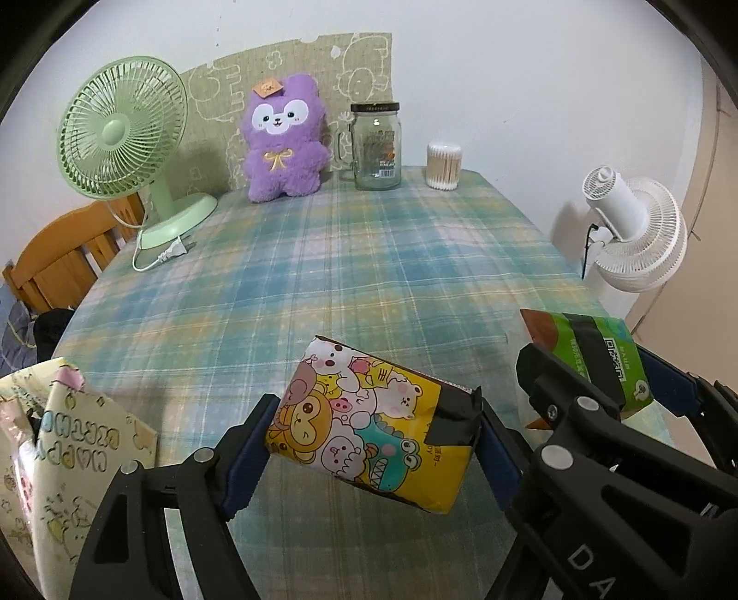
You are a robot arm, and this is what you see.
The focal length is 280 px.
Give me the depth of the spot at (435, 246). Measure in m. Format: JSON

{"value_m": 0.29}

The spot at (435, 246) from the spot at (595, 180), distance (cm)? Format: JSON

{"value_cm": 44}

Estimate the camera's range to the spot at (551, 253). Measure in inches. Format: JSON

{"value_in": 11}

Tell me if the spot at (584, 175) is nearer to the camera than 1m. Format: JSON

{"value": true}

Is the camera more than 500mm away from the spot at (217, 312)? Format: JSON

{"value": false}

